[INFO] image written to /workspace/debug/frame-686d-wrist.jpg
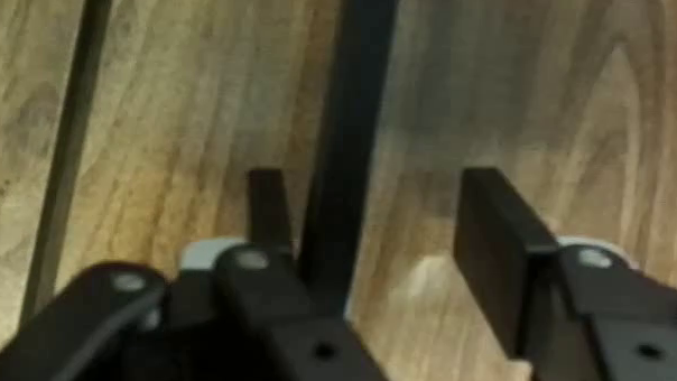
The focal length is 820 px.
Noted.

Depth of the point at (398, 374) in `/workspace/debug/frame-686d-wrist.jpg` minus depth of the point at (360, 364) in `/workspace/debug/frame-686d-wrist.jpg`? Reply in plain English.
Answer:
The extra depth of the point at (398, 374) in `/workspace/debug/frame-686d-wrist.jpg` over the point at (360, 364) in `/workspace/debug/frame-686d-wrist.jpg` is 3.4 inches.
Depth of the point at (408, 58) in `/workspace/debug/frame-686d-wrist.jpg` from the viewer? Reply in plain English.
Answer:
The photo places the point at (408, 58) in `/workspace/debug/frame-686d-wrist.jpg` at a depth of 7.3 inches.
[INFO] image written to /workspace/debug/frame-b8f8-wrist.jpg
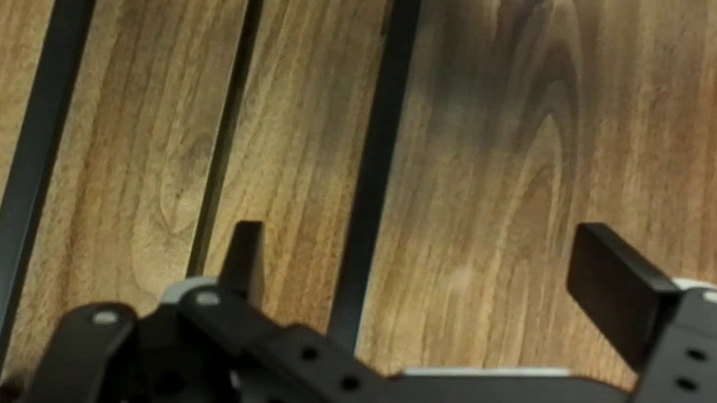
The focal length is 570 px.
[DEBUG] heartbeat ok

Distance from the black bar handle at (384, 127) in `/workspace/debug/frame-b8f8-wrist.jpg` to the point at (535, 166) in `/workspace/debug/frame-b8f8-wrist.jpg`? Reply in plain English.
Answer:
The distance separating the point at (535, 166) in `/workspace/debug/frame-b8f8-wrist.jpg` and the black bar handle at (384, 127) in `/workspace/debug/frame-b8f8-wrist.jpg` is roughly 2.7 inches.
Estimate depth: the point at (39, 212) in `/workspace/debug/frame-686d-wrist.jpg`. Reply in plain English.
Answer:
From the lens, the point at (39, 212) in `/workspace/debug/frame-686d-wrist.jpg` is about 6.5 inches away.
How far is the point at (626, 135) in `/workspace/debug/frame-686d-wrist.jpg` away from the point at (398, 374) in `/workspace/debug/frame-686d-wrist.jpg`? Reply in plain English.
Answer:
The point at (626, 135) in `/workspace/debug/frame-686d-wrist.jpg` and the point at (398, 374) in `/workspace/debug/frame-686d-wrist.jpg` sit about 2.9 inches from each other.
